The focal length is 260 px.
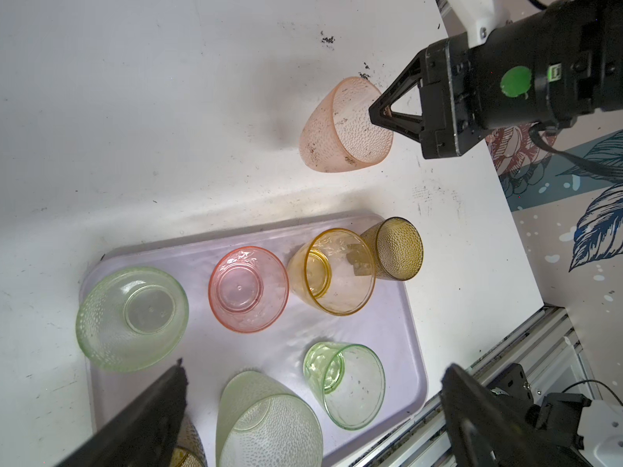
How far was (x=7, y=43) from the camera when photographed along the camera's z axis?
0.267 meters

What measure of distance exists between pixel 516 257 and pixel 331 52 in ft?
1.708

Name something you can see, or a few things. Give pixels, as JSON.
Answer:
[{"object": "peach glass", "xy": [341, 125]}]

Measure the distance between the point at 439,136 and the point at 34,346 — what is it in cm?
37.4

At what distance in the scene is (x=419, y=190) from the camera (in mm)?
464

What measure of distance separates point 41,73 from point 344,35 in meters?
0.423

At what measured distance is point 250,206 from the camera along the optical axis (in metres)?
0.339

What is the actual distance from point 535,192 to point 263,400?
67.0 cm

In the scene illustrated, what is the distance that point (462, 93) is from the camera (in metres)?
0.163

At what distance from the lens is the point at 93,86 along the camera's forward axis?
0.955 feet

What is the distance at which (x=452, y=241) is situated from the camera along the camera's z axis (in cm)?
47.5

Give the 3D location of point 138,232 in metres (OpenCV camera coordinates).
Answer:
(-0.188, -0.001, 0.286)

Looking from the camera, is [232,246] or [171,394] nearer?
[171,394]

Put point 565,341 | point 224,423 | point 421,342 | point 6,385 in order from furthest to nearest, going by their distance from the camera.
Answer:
point 565,341, point 421,342, point 6,385, point 224,423

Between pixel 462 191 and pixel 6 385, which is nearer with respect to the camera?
pixel 6 385

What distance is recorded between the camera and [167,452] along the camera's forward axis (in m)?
0.084

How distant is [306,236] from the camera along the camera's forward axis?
0.359 meters

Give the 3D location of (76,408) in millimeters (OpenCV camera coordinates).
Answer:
(-214, 149, 244)
